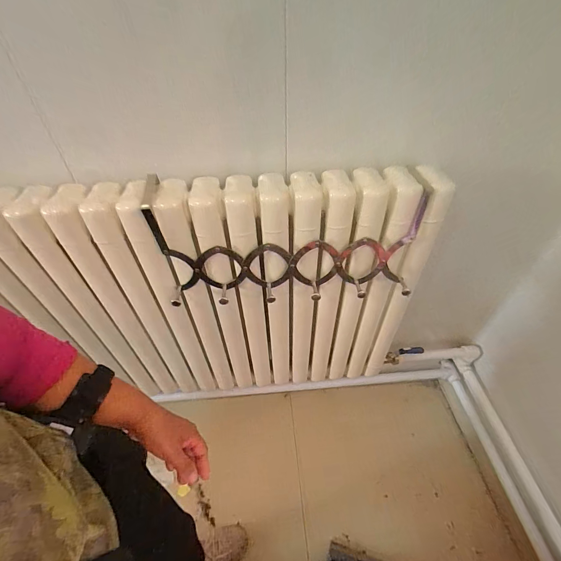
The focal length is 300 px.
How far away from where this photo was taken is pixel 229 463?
42.65 inches

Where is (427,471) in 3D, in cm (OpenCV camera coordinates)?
(51.4, 66.5, 102.4)

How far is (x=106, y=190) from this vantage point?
1.739 feet

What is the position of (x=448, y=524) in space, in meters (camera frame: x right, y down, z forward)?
(0.528, 0.764, 0.915)

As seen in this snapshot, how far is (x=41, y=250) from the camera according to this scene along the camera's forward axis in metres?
0.535

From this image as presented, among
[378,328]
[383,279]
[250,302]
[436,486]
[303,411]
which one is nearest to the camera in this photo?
[383,279]

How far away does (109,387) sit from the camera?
376 millimetres

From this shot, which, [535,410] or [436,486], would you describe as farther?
[436,486]

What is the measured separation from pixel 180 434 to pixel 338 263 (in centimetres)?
40.2

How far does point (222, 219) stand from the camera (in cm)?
51.7

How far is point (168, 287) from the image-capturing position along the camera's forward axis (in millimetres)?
623

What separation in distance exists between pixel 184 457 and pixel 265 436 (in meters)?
0.877

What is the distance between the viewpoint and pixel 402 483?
3.367 ft

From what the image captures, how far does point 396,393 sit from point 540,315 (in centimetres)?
56.1

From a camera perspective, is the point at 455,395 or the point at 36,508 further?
the point at 455,395

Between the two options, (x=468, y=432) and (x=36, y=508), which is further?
(x=468, y=432)

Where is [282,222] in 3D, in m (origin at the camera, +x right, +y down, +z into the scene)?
(0.003, -0.103, 0.541)

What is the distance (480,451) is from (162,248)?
3.798 ft

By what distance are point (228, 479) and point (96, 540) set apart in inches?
33.44

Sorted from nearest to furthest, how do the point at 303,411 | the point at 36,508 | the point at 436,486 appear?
the point at 36,508
the point at 436,486
the point at 303,411

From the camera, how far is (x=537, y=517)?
2.623 ft

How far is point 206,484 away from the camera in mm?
1010

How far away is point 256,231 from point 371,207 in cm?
21.0
